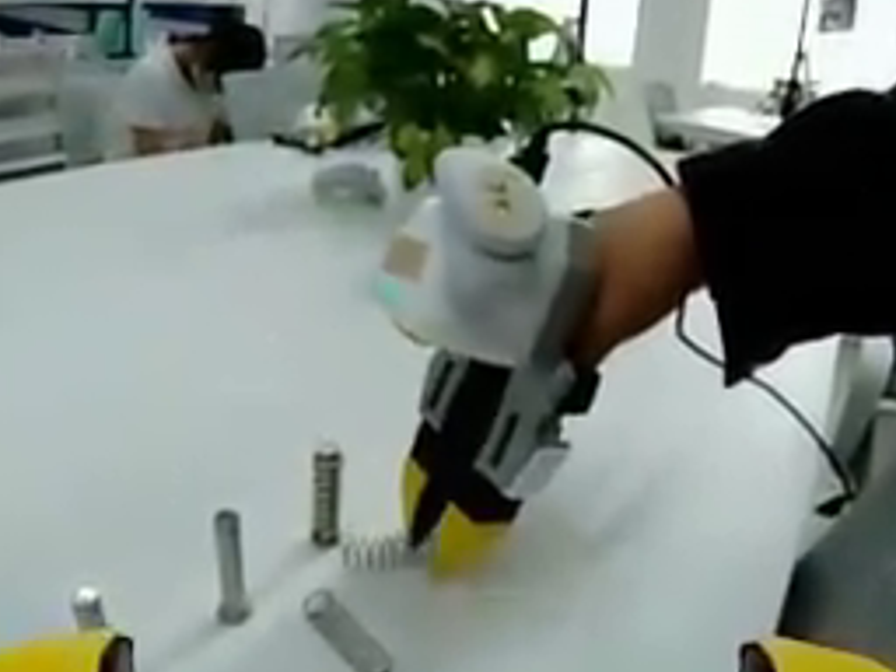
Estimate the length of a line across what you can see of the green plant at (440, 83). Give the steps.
Real size ≈ 23.0 cm
Opposite edges: (385, 139), (517, 7)
Size in pixels = √((517 - 385)² + (139 - 7)²) = 187 px
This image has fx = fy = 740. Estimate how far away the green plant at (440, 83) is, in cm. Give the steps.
Distance from the camera = focal length · real size / size in pixels = 740 · 23.0 / 187 = 91.0 cm
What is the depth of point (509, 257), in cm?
26.0
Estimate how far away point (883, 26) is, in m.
4.221
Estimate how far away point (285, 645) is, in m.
0.301
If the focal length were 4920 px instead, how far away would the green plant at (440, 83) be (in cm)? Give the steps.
Distance from the camera = focal length · real size / size in pixels = 4920 · 23.0 / 187 = 605.1 cm
